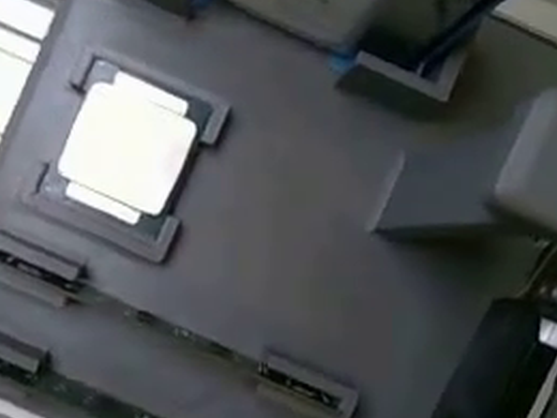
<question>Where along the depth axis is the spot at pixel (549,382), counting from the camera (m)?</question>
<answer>0.258</answer>
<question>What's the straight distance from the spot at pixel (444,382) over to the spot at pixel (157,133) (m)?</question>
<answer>0.144</answer>
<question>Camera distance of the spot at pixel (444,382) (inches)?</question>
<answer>13.0</answer>
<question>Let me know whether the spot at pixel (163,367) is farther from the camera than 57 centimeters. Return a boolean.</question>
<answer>False</answer>
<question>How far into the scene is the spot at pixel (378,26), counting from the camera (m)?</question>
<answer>0.290</answer>
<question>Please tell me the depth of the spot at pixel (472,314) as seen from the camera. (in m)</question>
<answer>0.333</answer>
